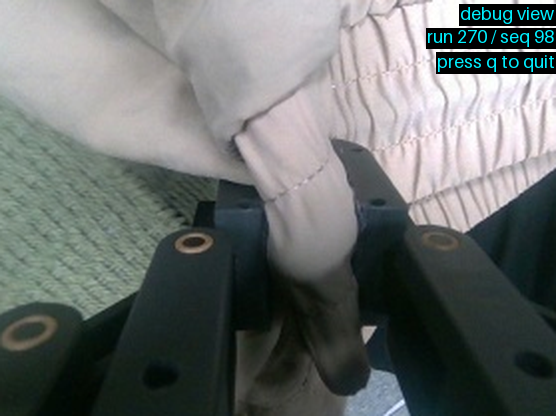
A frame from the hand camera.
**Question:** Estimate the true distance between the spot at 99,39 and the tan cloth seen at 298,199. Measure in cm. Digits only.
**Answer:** 6.1

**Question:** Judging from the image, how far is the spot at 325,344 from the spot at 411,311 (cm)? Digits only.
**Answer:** 2.2

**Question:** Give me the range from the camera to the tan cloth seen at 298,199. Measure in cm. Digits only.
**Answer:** 8.2

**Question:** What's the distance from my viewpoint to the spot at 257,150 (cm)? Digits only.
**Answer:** 8.3

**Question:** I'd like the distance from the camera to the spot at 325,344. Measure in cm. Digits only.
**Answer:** 9.0

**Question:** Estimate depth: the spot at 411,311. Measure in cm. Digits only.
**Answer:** 7.6

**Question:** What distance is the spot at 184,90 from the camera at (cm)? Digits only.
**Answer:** 9.9

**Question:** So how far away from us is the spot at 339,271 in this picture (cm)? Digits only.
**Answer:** 8.6

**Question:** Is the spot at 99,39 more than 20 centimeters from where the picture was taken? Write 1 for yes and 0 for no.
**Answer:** 0

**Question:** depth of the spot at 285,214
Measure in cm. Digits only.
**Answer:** 8.3

